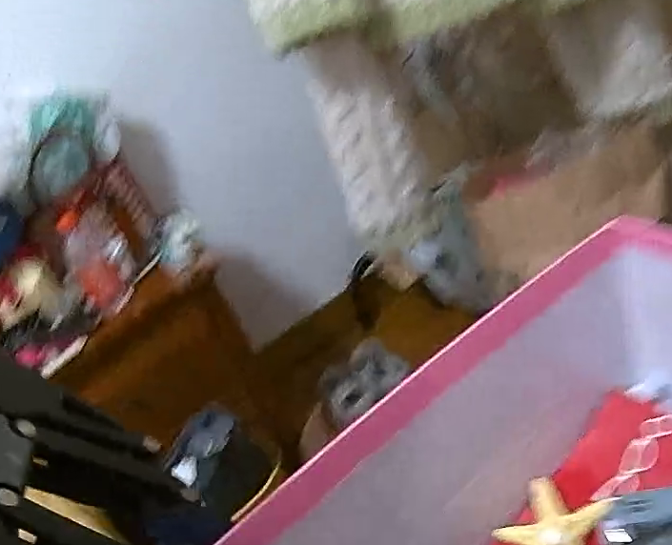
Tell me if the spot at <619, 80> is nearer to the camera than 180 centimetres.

yes

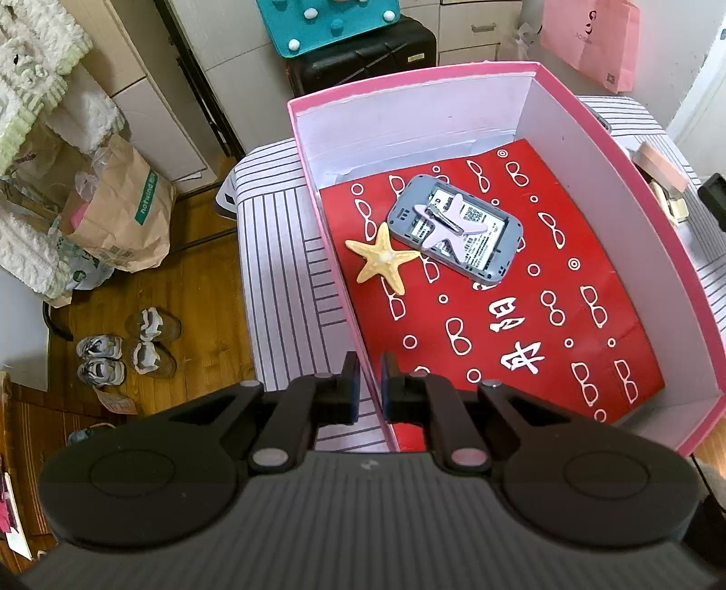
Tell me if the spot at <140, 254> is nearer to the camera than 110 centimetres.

yes

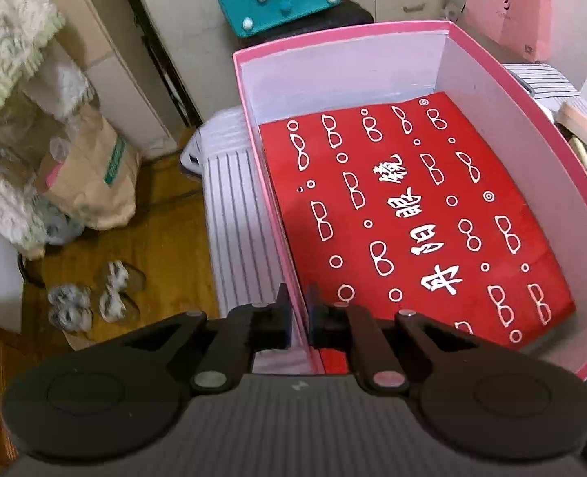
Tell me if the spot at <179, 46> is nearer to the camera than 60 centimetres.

no

